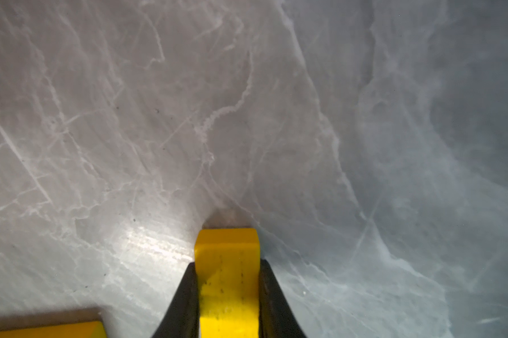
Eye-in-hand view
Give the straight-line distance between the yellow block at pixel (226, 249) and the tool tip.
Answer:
20 millimetres
